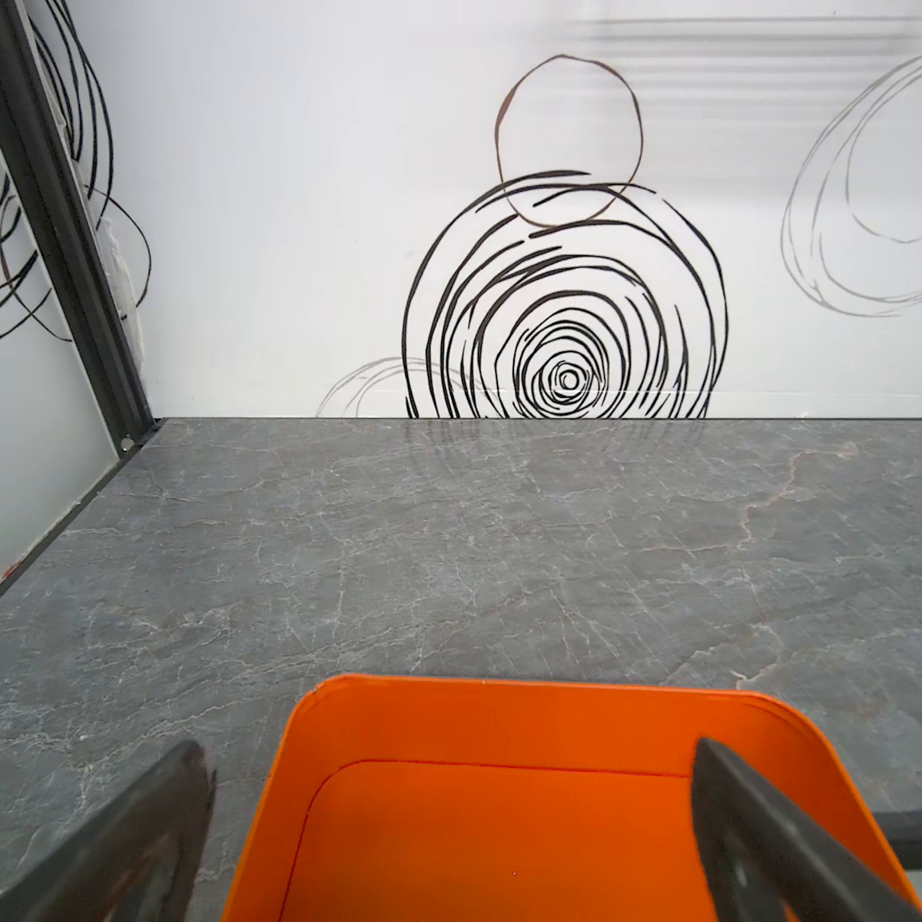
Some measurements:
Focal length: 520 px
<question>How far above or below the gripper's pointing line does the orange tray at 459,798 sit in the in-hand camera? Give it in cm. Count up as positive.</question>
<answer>-11.6</answer>
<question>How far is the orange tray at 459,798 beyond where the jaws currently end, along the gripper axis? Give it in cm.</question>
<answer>6.9</answer>
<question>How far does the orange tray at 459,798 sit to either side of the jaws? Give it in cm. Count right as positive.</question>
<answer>0.4</answer>
